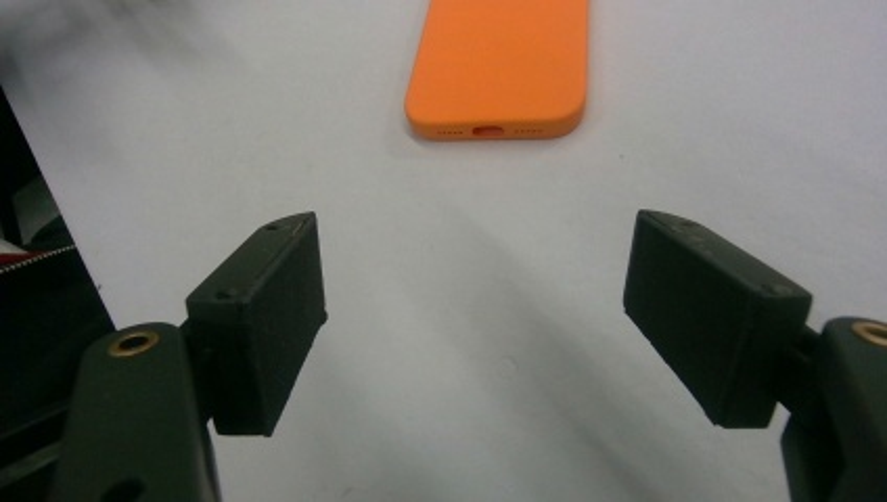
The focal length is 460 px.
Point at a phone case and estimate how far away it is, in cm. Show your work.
Pixel: (496, 82)
Edges: (413, 70), (584, 70)
Size in the image = 584 - 413 = 171 px
Physical size ~ 7.2 cm
Distance = focal length * physical size / size in the image = 460 * 7.2 / 171 = 19.4 cm
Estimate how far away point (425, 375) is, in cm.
14.6
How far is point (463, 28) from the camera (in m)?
0.205
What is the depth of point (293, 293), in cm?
8.6
